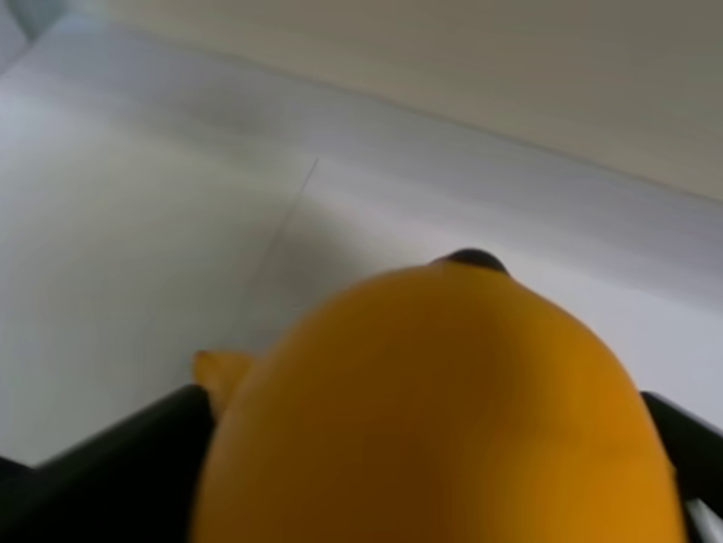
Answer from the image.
What is the true 3D distance from point (56, 471) to point (155, 41)? Report lengths in centimetres. Tell me briefly. The distance of point (56, 471) from point (155, 41) is about 24.2 cm.
What is the true 3D distance from point (523, 98) to point (424, 204)? Report lengths in centimetres. Tell me briefly. The distance of point (523, 98) from point (424, 204) is about 6.4 cm.
What is the true 3D distance from point (500, 220) to point (252, 285)? Report lengths in centimetres. Tell me briefly. The distance of point (500, 220) from point (252, 285) is about 10.7 cm.
Estimate the distance from the camera to point (155, 41). Report lengths in centimetres. Tell me briefly. The picture puts point (155, 41) at a depth of 25.5 cm.
Along the camera's optical axis, how much farther is point (184, 77) than point (523, 98)? Report lengths in centimetres. Use a full sentence. Subtracting the depth of point (523, 98) from that of point (184, 77) gives 3.4 cm.
